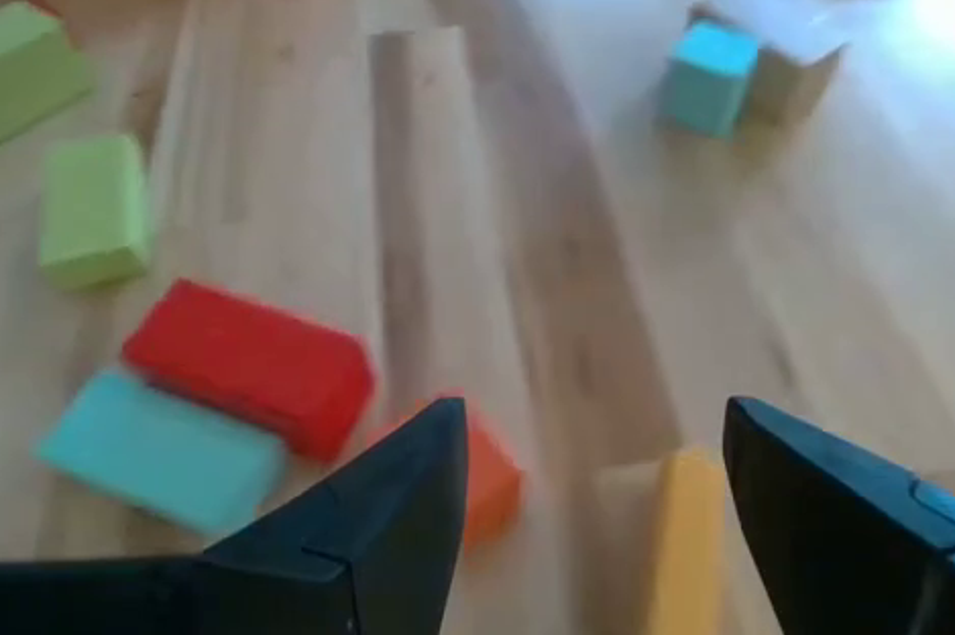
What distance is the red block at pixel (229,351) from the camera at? Measured from the camera, the red block at pixel (229,351) is 18.2 cm away.
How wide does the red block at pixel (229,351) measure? Width-wise, the red block at pixel (229,351) comes in at 3.1 cm.
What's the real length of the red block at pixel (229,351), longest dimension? Physically, the red block at pixel (229,351) is about 6.6 cm in length.
